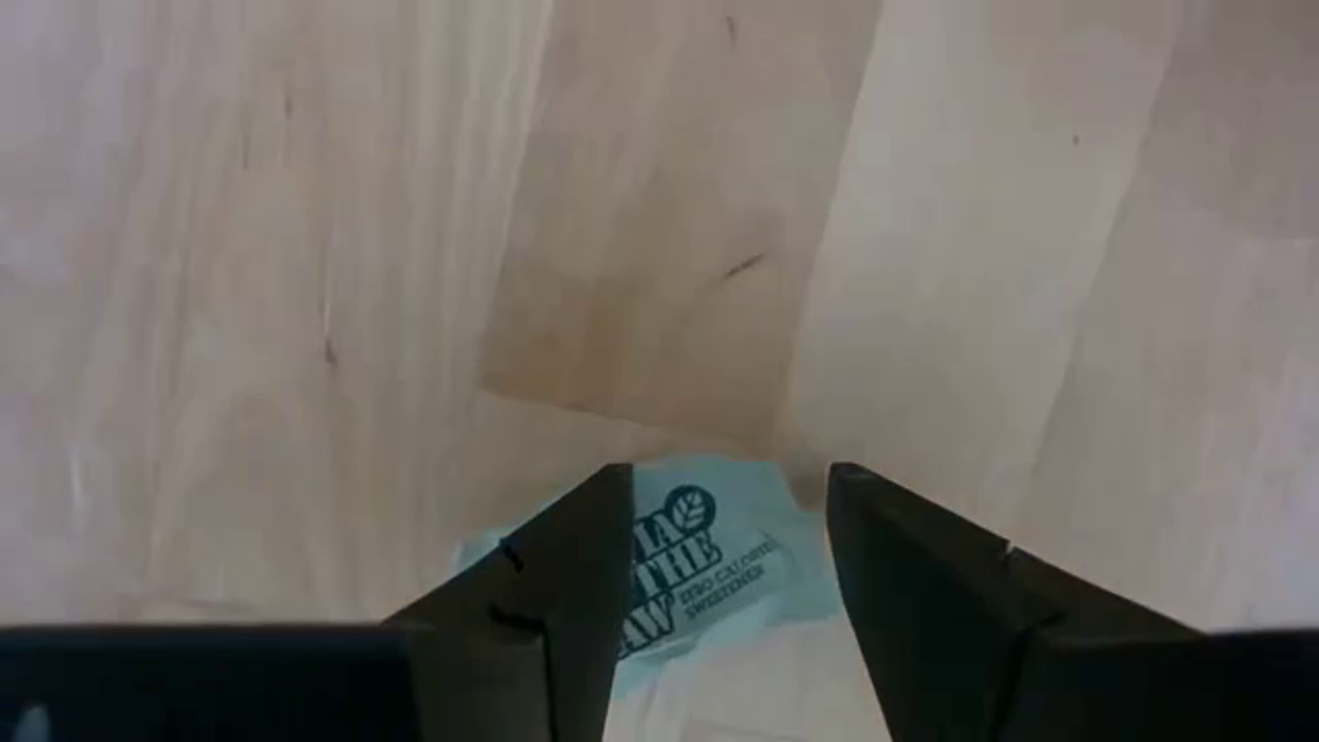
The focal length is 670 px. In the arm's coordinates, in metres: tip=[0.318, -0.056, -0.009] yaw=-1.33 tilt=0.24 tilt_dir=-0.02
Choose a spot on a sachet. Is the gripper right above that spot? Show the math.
Sachet: at (691, 561)
Going straight down, the gripper lands at: (728, 487)
Error right in the picture ≈ -0.006 m
Error up in the picture ≈ -0.011 m
Picture right, in the arm's axes = (cos(yaw), sin(yaw)) = (cos(-1.33), sin(-1.33)) = (0.238, -0.971)
Picture up, in the arm's axes = (-sin(yaw), cos(yaw)) = (0.971, 0.238)
Move = error right × picture right + error up × picture up = -0.006 × (0.238, -0.971) + (-0.011) × (0.971, 0.238) = (-0.012, 0.003) m
New position = tip + move = (0.318, -0.056) + (-0.012, 0.003) = (0.306, -0.053) m
Distance to move = √((-0.012)² + 0.003²) = 0.012 m
Lined up (within 0.02 m)? 0.012 < 0.02, so yes
